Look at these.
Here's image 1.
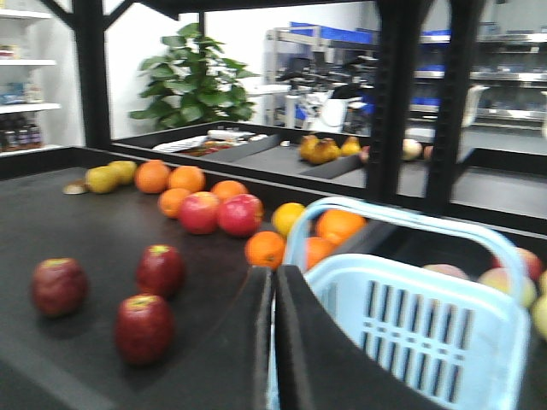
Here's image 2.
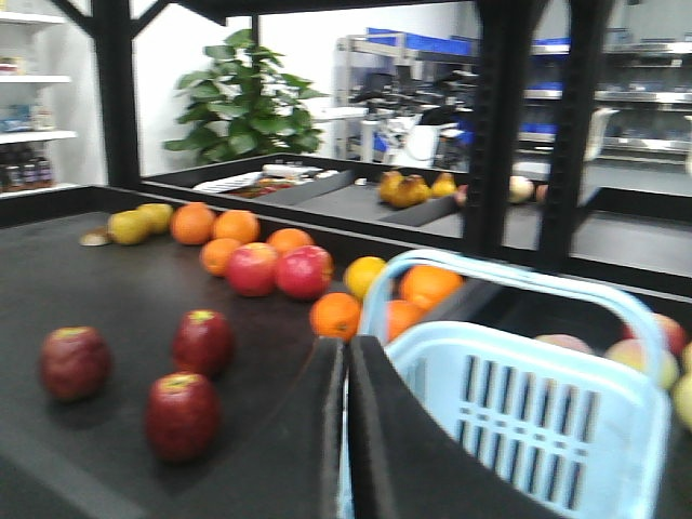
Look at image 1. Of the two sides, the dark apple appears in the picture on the left.
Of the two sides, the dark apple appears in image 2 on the left.
